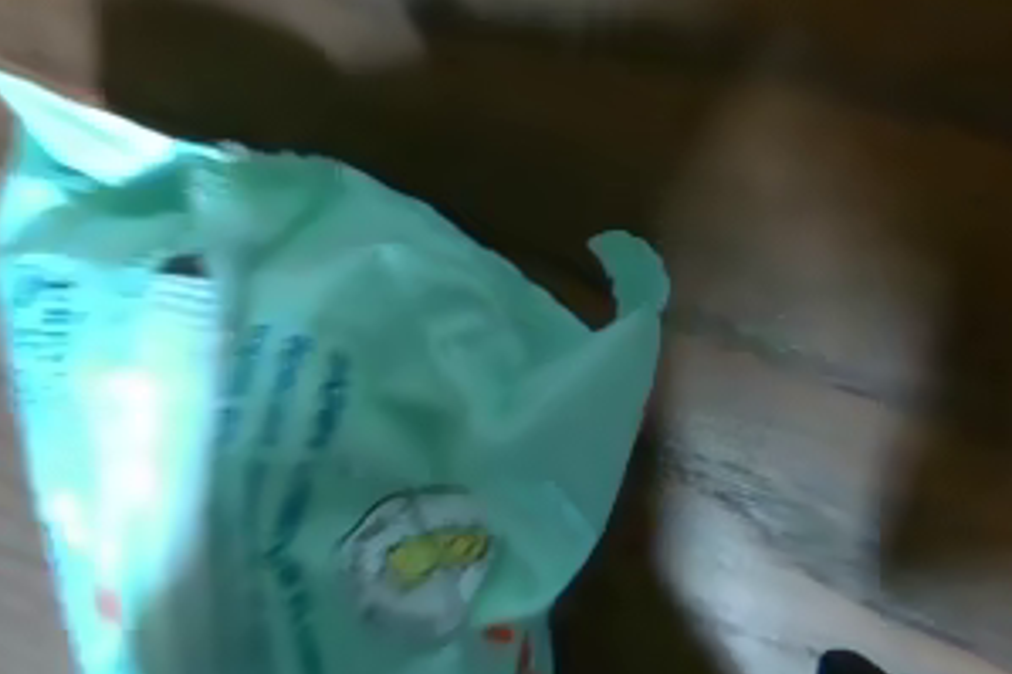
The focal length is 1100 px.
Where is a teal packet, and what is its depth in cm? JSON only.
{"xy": [330, 418], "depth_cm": 8.1}
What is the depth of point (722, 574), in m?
0.111
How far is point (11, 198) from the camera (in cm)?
10.6
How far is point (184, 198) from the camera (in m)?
0.091
